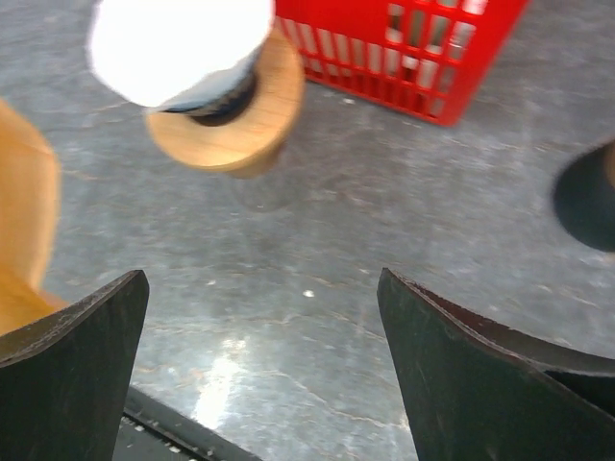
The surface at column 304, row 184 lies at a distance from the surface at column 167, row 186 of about 153 mm.
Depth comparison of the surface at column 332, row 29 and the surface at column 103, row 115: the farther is the surface at column 103, row 115.
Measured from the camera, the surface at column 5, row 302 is 106 mm away.
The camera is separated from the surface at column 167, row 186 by 446 mm.
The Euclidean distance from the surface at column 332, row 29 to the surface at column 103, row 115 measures 315 mm.
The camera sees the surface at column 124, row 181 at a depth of 457 mm.
